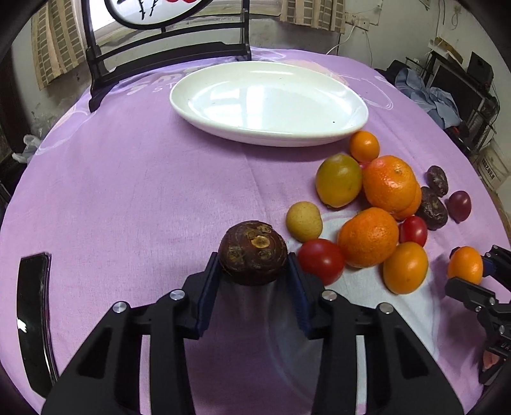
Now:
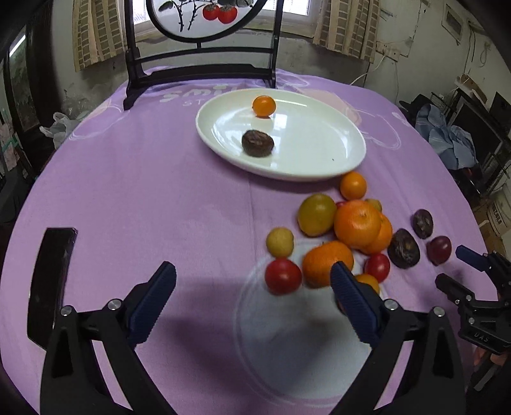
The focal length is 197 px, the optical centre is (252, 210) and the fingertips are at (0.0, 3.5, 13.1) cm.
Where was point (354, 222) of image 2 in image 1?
[392, 180]
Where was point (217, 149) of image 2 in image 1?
[201, 123]
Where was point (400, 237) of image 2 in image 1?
[425, 196]
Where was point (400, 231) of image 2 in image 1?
[424, 189]
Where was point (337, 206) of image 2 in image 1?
[361, 167]
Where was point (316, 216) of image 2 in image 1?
[343, 181]
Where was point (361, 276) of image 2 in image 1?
[404, 245]
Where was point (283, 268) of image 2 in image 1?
[321, 251]
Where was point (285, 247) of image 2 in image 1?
[313, 225]
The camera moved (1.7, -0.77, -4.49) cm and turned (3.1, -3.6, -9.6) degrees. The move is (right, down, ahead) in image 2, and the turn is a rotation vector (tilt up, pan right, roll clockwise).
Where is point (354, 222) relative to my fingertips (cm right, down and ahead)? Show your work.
In image 1: (392, 180)
Lens distortion: too large to triangulate
Depth ≈ 14.6 cm
Right of the camera ≈ 8.4 cm
Down from the camera ≈ 0.9 cm
Offset = (right, down, depth) - fingertips = (8.4, 0.9, 14.6) - (0.0, 3.5, 13.1) = (8.4, -2.6, 1.5) cm
Between the fingers? no
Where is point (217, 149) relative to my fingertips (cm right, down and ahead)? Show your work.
In image 1: (201, 123)
Lens distortion: too large to triangulate
Depth ≈ 20.6 cm
Right of the camera ≈ -3.8 cm
Down from the camera ≈ -6.6 cm
Offset = (right, down, depth) - fingertips = (-3.8, -6.6, 20.6) - (0.0, 3.5, 13.1) = (-3.8, -10.1, 7.5) cm
Between the fingers? no
